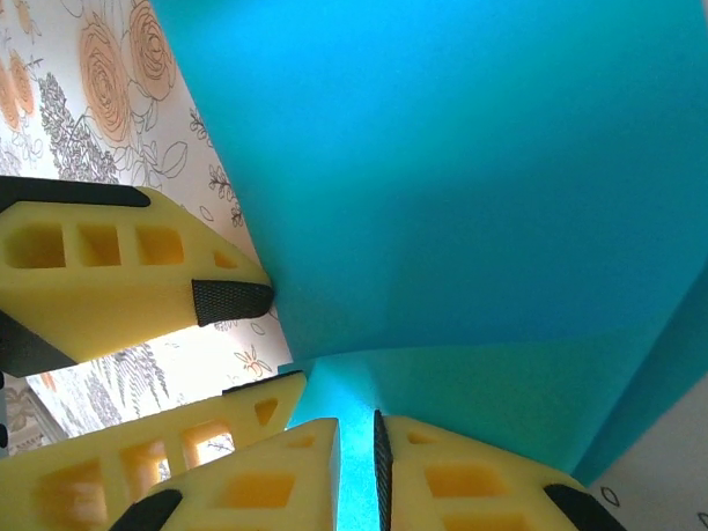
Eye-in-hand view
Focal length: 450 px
Question: From the viewpoint of this shot, is the spot at (190, 375) under 8.3 cm away?
(A) No
(B) Yes
Answer: A

Question: What's the z-distance of the spot at (363, 366) from the camera?
(A) 14.5 cm
(B) 10.2 cm
Answer: B

Question: What distance is the spot at (135, 226) from the camera at?
(A) 10.2 cm
(B) 15.9 cm
Answer: A

Question: distance from camera to the spot at (230, 315)?
(A) 6.0 cm
(B) 3.0 cm
(C) 11.9 cm
Answer: C

Question: distance from camera to the spot at (498, 271)?
(A) 7.3 cm
(B) 3.9 cm
Answer: A

